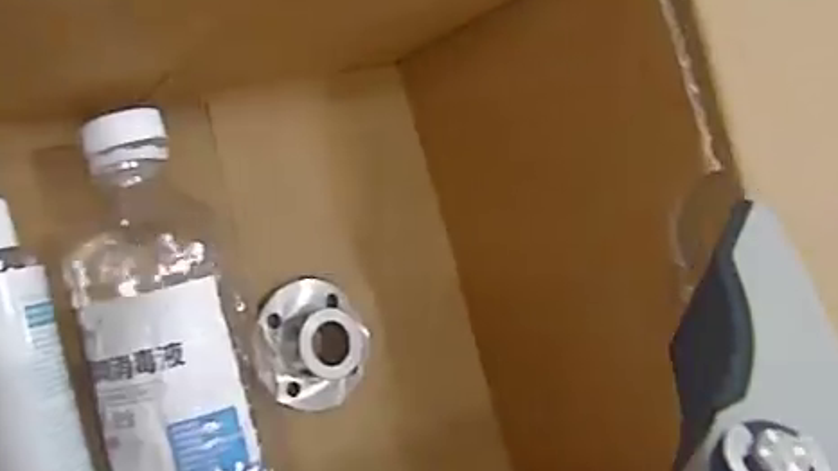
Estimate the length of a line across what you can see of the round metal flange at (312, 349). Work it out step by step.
Actual span ≈ 5.5 cm
Opposite edges: (312, 277), (312, 410)
Span in the image = 410 - 277 = 133 px
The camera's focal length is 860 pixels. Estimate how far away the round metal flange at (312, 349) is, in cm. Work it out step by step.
Distance = focal length · actual span / span in the image = 860 · 5.5 / 133 = 35.6 cm
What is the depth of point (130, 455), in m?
0.282
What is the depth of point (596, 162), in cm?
34.0
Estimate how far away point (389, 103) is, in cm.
42.4
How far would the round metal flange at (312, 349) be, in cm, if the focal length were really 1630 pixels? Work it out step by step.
Distance = focal length · actual span / span in the image = 1630 · 5.5 / 133 = 67.4 cm
